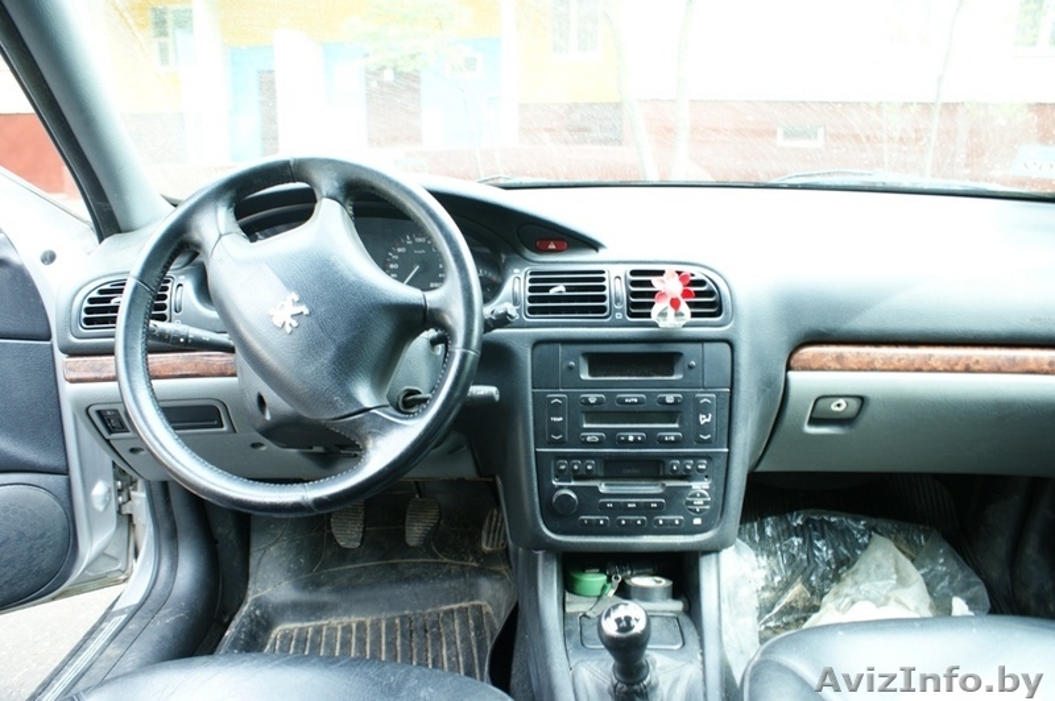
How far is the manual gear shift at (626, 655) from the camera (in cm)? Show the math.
Opposite edges: (623, 601), (623, 700)
Actual span ≈ 9.1 cm
Apparent span = 700 − 601 = 99 px
Focal length ≈ 790 px
Depth = focal length × actual span / apparent span = 790 × 9.1 / 99 = 72.6 cm
